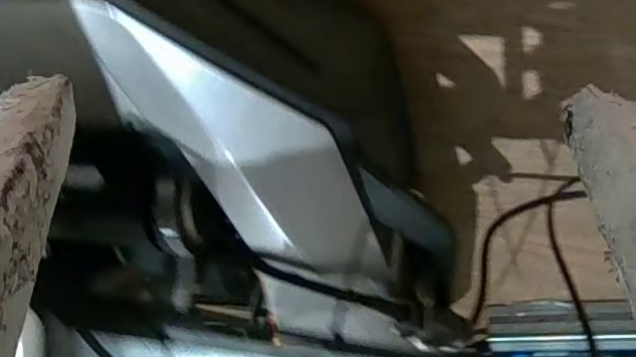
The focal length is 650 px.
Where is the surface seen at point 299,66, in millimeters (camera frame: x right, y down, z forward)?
(-12, -69, 392)

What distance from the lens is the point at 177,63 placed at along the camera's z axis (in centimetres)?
34.4

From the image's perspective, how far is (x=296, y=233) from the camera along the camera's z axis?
0.447 metres

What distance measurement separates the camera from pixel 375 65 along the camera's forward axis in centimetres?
51.3

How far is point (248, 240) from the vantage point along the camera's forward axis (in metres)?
0.451

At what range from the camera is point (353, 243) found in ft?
1.521

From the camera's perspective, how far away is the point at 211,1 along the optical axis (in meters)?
0.366

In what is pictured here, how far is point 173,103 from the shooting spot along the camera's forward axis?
0.365 m

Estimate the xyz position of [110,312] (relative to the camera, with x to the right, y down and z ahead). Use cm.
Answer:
(-13.7, 8.8, 42.0)

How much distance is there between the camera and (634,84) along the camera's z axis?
23.35 inches

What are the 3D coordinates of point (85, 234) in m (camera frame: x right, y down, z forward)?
(-0.166, 0.040, 0.452)

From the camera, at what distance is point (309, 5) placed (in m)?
0.482
